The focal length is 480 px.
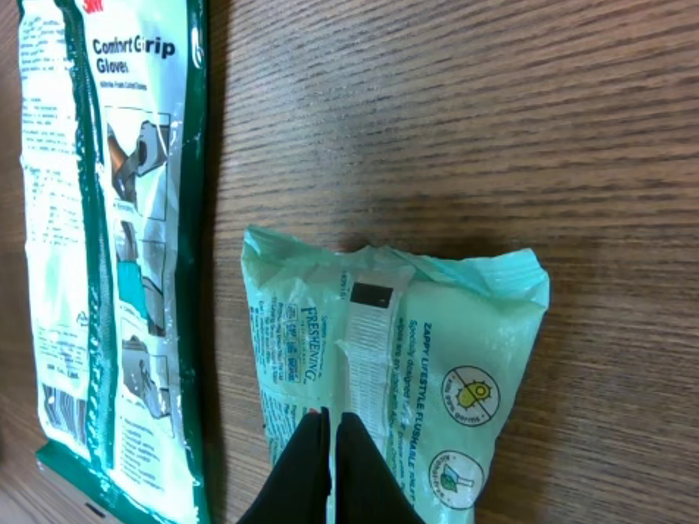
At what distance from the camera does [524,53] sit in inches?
4.24

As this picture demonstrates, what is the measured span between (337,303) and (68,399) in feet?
0.664

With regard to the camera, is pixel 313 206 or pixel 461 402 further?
pixel 313 206

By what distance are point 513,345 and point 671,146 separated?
50 millimetres

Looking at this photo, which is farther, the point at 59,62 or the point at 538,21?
the point at 59,62

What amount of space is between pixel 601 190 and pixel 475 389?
0.051 m

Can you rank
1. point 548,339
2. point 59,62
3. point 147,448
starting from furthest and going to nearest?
1. point 147,448
2. point 59,62
3. point 548,339

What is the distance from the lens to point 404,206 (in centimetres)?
13.2

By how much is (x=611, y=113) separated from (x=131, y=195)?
0.540ft

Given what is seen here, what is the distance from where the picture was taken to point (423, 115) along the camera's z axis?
124mm

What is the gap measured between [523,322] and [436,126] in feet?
0.178

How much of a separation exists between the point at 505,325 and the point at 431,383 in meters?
0.021

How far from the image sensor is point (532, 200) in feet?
0.370

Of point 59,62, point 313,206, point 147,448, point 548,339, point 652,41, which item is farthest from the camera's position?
point 147,448

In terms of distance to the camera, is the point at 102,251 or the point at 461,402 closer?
the point at 461,402

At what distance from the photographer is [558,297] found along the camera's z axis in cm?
11.4

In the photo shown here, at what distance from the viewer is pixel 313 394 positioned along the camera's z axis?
0.124 meters

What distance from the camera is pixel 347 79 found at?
135mm

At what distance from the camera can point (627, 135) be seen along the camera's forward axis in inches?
3.93

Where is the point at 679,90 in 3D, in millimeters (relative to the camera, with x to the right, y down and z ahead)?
(64, -33, 94)

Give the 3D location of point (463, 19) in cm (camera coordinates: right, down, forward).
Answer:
(2.7, -5.8, 11.4)

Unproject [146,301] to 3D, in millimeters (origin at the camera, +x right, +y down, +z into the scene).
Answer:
(-82, 16, 189)

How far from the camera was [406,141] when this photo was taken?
0.128 metres
